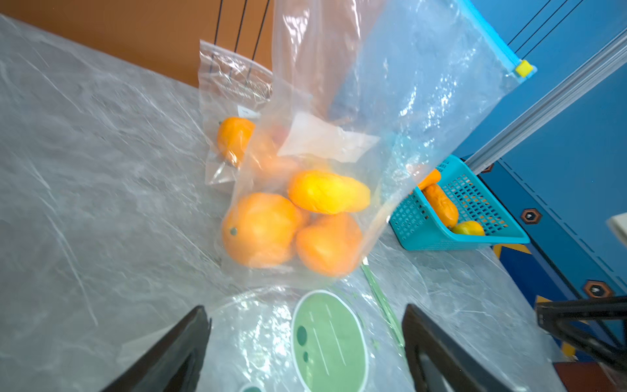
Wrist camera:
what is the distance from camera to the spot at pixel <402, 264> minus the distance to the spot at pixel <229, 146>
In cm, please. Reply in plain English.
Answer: Taking the spot at pixel <229, 146> as the reference, the spot at pixel <402, 264> is farther away by 8.8 cm.
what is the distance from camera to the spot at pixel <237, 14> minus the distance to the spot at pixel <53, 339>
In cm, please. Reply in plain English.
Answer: Taking the spot at pixel <53, 339> as the reference, the spot at pixel <237, 14> is farther away by 21.9 cm.
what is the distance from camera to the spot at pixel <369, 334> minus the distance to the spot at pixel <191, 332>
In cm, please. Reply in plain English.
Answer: Taking the spot at pixel <191, 332> as the reference, the spot at pixel <369, 334> is farther away by 21.6 cm.
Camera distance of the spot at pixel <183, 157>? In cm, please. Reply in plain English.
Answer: The scene depth at the spot at pixel <183, 157> is 33.2 cm.
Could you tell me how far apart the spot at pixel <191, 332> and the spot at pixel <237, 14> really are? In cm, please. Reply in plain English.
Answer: From the spot at pixel <191, 332> to the spot at pixel <237, 14> it is 47.3 cm.
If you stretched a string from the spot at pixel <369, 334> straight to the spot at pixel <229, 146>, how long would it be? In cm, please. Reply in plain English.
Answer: The actual distance between the spot at pixel <369, 334> and the spot at pixel <229, 146> is close to 31.7 cm.
